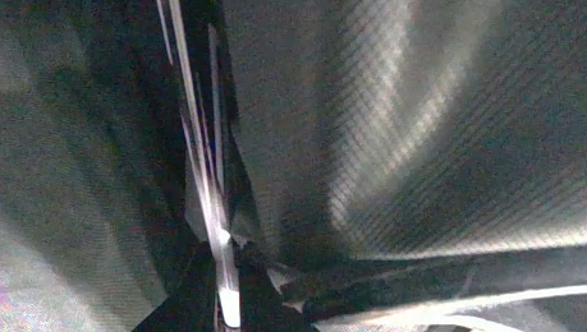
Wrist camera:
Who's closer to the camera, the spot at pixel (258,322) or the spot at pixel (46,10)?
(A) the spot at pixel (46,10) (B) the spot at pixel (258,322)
(B) the spot at pixel (258,322)
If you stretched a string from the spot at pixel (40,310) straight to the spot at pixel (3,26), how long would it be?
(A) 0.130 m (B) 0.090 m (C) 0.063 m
(B) 0.090 m
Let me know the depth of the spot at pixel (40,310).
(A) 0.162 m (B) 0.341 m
(A) 0.162 m
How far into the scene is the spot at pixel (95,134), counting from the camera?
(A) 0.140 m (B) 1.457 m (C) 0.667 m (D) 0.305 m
(A) 0.140 m
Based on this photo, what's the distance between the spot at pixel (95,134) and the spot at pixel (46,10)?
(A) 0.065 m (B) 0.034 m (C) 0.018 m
(B) 0.034 m
